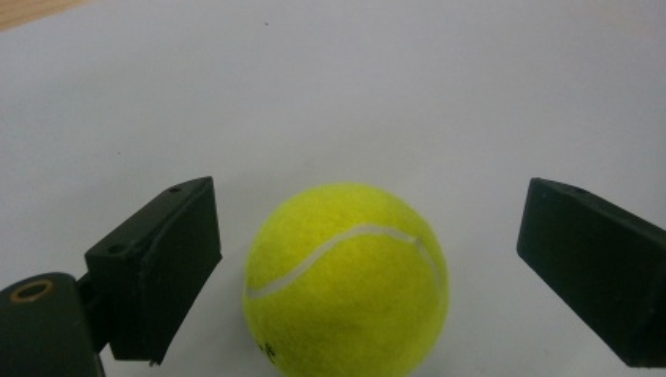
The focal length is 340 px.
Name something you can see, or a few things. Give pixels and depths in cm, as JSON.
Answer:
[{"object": "yellow-green tennis ball", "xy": [346, 278], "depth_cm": 8.8}]

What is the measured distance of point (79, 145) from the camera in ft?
0.49

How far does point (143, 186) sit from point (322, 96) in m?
0.10

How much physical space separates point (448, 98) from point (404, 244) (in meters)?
0.13

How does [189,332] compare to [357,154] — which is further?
[357,154]

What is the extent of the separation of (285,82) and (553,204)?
5.38 inches

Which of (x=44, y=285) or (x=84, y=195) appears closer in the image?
(x=44, y=285)

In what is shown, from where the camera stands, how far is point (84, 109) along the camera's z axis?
0.15 metres

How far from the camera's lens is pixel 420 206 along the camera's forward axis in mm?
170

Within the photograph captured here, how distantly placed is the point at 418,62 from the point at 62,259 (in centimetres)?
20.0

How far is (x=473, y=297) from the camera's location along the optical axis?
0.16 m

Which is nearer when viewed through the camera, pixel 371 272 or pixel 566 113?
pixel 371 272

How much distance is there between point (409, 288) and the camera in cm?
9.2

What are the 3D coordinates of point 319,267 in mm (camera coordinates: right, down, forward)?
(-4, 21, 89)

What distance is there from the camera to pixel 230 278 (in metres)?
0.14

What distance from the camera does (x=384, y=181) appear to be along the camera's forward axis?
17.1 cm

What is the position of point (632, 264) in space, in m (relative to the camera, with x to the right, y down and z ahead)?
(0.061, 0.015, 0.069)

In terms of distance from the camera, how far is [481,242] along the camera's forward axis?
17.0cm
